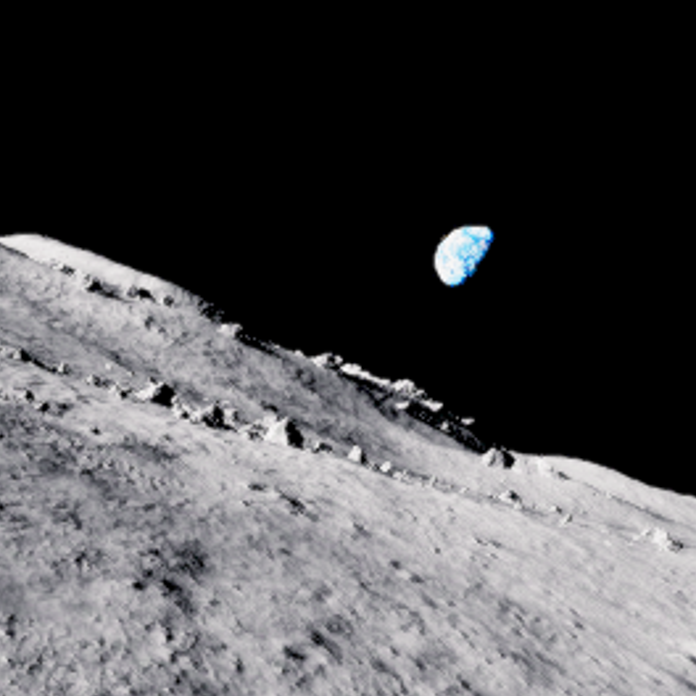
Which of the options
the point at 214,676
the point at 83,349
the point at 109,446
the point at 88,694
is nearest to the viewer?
the point at 88,694

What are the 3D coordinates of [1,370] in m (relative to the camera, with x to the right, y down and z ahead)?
(-12.99, 0.76, 34.59)

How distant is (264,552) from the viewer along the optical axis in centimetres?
1479

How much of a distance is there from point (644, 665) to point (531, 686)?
12.5 feet

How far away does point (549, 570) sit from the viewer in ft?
67.2

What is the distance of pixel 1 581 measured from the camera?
9.44 meters

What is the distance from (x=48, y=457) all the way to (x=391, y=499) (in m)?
11.4

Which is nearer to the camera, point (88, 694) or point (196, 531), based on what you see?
point (88, 694)

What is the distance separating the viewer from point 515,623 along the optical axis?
585 inches

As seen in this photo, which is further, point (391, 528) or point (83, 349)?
point (83, 349)

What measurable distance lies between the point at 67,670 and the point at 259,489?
529 inches

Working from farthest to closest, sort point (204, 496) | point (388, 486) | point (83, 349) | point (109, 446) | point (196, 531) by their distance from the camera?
point (83, 349) → point (388, 486) → point (109, 446) → point (204, 496) → point (196, 531)

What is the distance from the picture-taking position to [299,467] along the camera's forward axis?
27.8m

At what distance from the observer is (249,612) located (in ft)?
36.5

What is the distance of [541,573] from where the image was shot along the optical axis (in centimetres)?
2003

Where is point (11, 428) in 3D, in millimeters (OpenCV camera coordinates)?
(-6907, 1638, 19063)

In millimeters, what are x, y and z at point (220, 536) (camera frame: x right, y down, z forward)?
(-2015, 3137, 14887)

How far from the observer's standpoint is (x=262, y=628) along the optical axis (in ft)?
35.0

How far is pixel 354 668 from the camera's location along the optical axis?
406 inches

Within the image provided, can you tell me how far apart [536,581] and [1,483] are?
1130cm

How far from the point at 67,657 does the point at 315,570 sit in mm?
6862

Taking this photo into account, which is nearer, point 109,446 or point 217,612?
point 217,612

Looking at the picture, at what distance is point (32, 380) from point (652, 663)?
26.1 m
